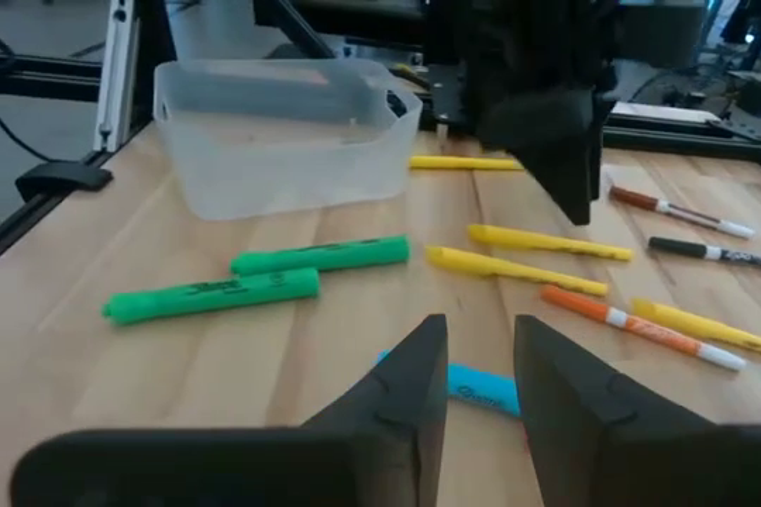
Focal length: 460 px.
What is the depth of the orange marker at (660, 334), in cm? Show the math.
Real size ~ 13.6 cm
Edges: (541, 290), (744, 365)
Apparent size = sqrt((744 - 541)**2 + (365 - 290)**2) = 216 px
Depth = focal length * real size / apparent size = 460 * 13.6 / 216 = 29.0 cm
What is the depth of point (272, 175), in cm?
34.3
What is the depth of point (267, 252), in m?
0.310
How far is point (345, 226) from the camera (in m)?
0.366
